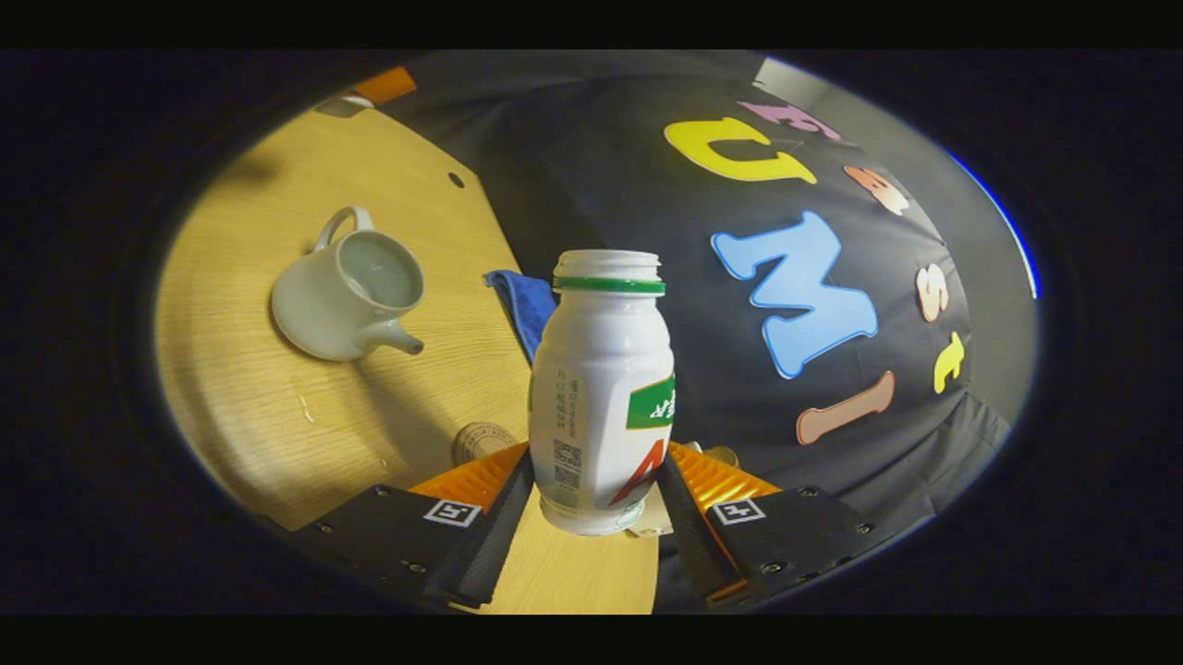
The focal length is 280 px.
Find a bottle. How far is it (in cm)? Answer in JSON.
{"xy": [601, 398], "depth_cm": 9.2}
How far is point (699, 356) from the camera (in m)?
0.461
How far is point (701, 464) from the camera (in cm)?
11.2
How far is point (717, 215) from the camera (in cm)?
39.3
